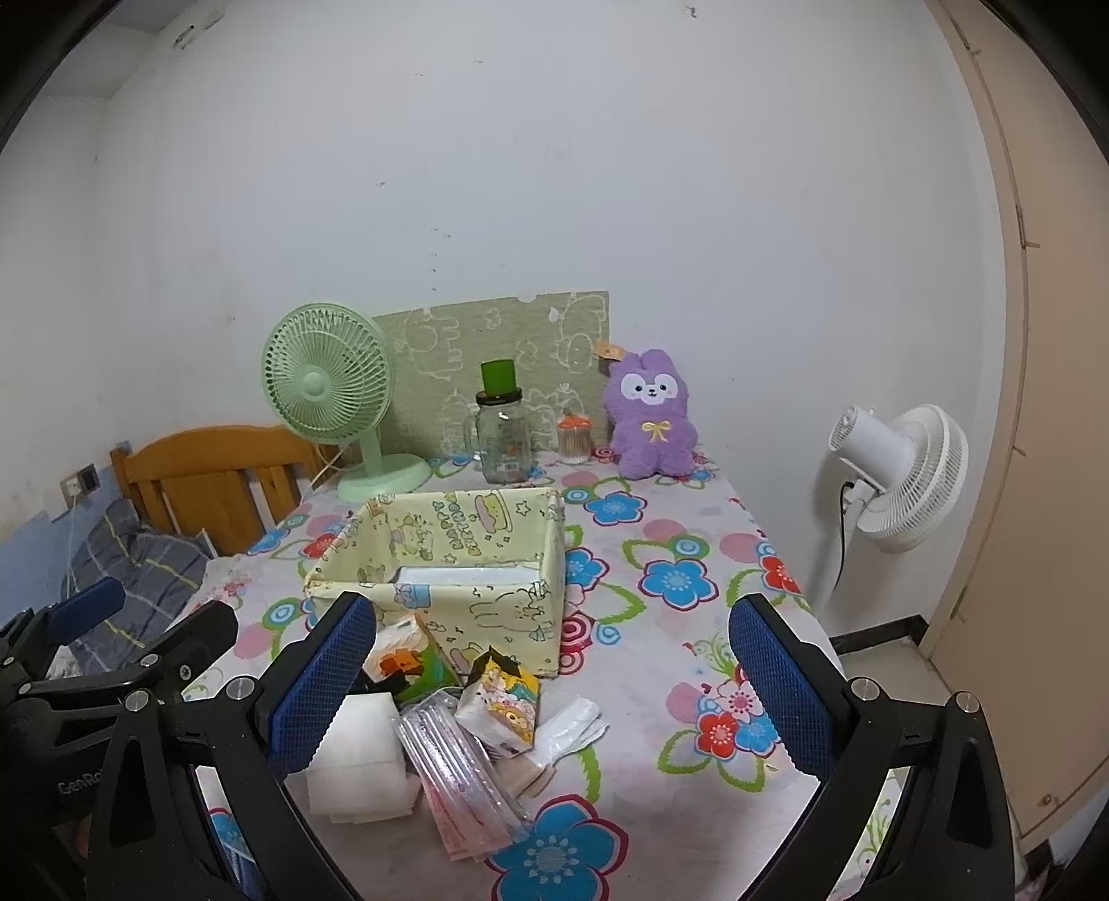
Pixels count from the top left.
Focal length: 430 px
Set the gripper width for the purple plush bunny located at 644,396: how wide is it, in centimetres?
About 11.9 cm, judging by the image.
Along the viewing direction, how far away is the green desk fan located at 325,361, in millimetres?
I'd say 518 mm.
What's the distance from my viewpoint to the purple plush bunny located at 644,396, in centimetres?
The purple plush bunny located at 644,396 sits about 64.6 cm away.
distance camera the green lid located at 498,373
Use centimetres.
I'd say 62.0 cm.
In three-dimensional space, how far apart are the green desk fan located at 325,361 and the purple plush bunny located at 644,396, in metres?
The distance is about 0.477 m.
